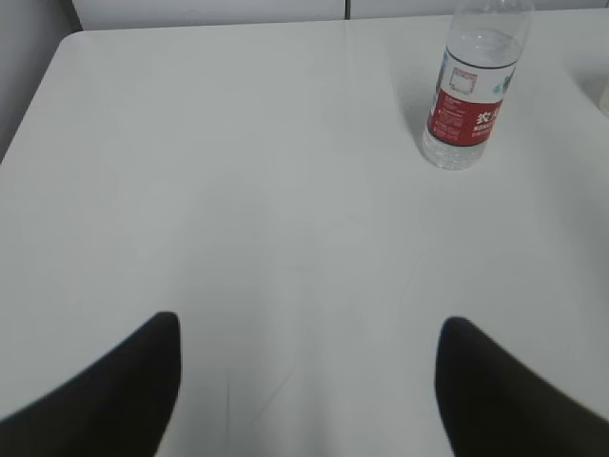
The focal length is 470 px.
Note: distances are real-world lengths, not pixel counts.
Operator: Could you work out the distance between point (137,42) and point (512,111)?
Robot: My estimate is 49.7 centimeters.
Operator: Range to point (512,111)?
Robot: 54.1 centimeters from the camera.
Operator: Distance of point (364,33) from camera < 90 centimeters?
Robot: yes
